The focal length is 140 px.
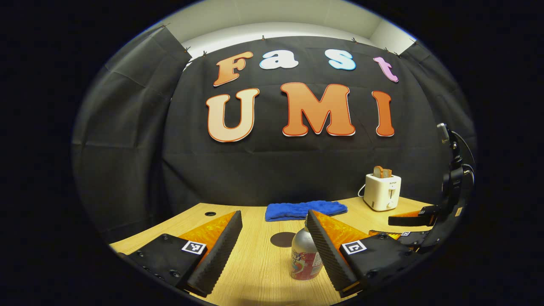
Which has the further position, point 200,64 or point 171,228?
point 200,64

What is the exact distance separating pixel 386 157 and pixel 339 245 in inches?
29.62

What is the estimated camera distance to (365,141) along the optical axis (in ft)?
1.97

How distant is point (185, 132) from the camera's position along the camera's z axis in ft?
2.19

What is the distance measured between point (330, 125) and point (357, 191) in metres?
0.43

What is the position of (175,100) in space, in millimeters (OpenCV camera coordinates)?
(-663, -429, 692)

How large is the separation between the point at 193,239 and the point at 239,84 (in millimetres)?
795

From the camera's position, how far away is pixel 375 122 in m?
0.58

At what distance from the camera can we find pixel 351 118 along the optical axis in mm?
592

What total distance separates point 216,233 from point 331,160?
62.6 centimetres

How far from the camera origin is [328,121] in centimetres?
59.9

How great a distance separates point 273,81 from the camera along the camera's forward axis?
63.1 cm

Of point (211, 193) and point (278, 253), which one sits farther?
point (211, 193)

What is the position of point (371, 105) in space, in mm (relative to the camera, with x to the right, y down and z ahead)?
(583, -332, 585)

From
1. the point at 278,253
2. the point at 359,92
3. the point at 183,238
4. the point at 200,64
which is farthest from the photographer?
the point at 200,64

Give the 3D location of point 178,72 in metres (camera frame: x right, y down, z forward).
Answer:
(-0.748, -0.747, 0.691)

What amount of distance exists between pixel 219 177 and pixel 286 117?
474 millimetres

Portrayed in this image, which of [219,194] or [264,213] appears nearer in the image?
[264,213]

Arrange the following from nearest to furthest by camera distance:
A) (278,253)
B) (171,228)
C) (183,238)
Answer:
1. (183,238)
2. (278,253)
3. (171,228)

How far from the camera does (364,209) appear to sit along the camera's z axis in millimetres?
454

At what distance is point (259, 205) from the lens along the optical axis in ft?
2.13

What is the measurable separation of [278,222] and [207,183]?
436 millimetres

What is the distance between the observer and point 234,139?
64.4cm
